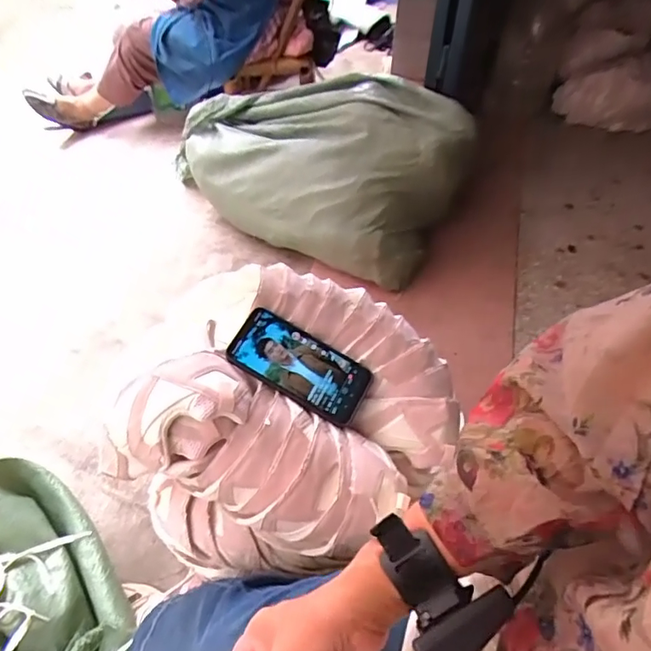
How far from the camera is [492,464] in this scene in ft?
1.042

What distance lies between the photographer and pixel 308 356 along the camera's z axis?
0.599 metres

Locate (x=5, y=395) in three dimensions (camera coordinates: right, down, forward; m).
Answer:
(-0.722, 0.159, 1.139)

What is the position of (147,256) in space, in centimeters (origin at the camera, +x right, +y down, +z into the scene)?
(-47.2, -18.2, 134.2)

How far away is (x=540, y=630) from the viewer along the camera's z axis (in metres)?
0.331

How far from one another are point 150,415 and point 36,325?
36.50 inches

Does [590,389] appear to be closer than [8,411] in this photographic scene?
Yes

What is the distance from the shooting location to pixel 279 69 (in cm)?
159.5

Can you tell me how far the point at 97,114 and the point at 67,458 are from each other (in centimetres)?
135.2

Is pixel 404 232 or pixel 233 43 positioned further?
pixel 233 43

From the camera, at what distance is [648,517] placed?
27.6 centimetres

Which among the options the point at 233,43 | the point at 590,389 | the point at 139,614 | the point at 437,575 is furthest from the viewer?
the point at 233,43

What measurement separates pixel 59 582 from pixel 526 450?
0.671 meters

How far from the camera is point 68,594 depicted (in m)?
0.681

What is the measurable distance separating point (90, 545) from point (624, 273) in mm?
1335

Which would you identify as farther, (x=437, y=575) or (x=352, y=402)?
(x=352, y=402)

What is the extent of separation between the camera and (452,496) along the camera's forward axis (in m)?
0.324

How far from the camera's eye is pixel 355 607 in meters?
0.315

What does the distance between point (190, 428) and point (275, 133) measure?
0.955m

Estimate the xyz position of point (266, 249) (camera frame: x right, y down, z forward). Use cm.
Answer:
(-16.2, -20.9, 138.1)

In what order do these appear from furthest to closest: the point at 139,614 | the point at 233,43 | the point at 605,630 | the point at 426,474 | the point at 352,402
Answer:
the point at 233,43 → the point at 139,614 → the point at 426,474 → the point at 352,402 → the point at 605,630

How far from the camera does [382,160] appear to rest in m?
1.109

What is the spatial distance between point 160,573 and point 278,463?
484mm
